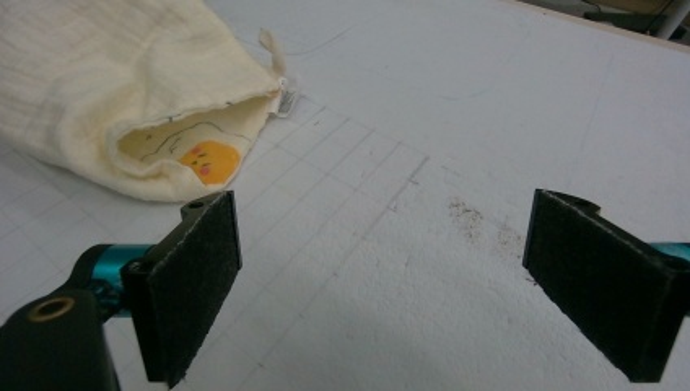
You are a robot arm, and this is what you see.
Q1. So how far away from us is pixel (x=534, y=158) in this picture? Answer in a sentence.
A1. The camera is 0.213 m from pixel (x=534, y=158).

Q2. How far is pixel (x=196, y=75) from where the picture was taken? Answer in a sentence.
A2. The camera is 0.208 m from pixel (x=196, y=75).

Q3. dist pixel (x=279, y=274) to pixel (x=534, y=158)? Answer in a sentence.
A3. I get 0.164 m.

